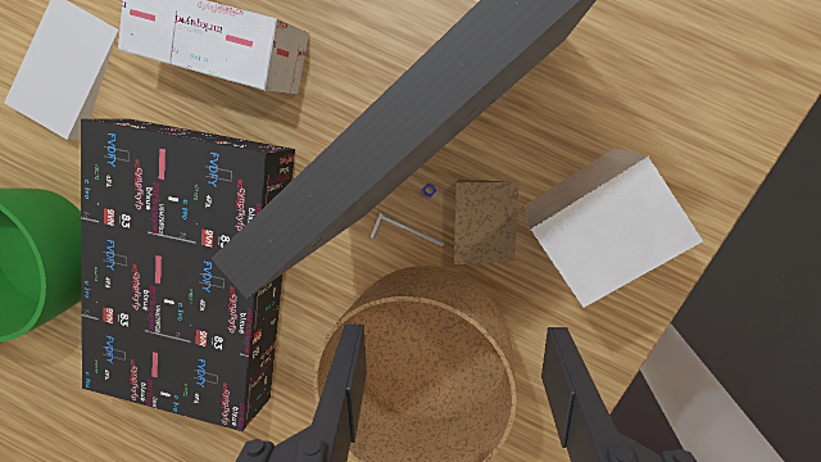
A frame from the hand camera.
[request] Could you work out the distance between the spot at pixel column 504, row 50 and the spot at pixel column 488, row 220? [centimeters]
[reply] ~22cm
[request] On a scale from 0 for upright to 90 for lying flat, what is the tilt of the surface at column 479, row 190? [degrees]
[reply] ~68 degrees
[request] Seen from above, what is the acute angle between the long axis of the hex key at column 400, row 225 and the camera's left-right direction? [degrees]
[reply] ~23 degrees
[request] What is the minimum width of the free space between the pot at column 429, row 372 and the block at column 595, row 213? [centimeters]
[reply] ~6cm
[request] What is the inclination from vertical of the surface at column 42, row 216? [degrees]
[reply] ~5 degrees
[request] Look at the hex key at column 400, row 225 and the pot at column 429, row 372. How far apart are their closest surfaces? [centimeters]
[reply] ~2cm
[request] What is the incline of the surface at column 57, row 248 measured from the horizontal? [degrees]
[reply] ~86 degrees
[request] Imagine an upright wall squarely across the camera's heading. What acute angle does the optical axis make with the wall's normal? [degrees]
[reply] ~74 degrees
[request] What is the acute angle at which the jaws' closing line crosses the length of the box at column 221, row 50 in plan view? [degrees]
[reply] ~15 degrees
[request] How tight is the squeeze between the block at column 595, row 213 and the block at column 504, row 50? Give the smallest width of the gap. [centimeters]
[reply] ~8cm
